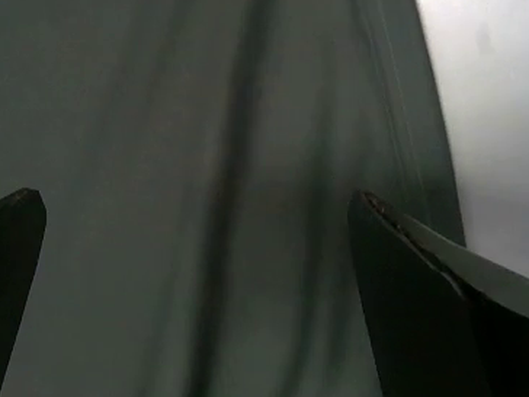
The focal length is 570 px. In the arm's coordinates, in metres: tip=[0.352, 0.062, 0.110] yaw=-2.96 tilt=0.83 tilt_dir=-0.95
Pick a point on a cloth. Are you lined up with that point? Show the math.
Cloth: pixel (121, 0)
Going straight down, the gripper lands at: (303, 149)
Offset right in the image: about -0.087 m
Offset up in the image: about 0.062 m
Image right, in the arm's axes = (cos(yaw), sin(yaw)) = (cos(-2.96), sin(-2.96)) = (-0.984, -0.181)
Image up, in the arm's axes = (-sin(yaw), cos(yaw)) = (0.181, -0.984)
Move = offset right * image right + offset up * image up = -0.087 * (-0.984, -0.181) + 0.062 * (0.181, -0.984) = (0.097, -0.045) m
Target = tip + move = (0.352, 0.062) + (0.097, -0.045) = (0.449, 0.017) m
Distance to move = sqrt(0.097^2 + (-0.045)^2) = 0.107 m
Lined up (within 0.02 m)? 0.107 >= 0.02, so no
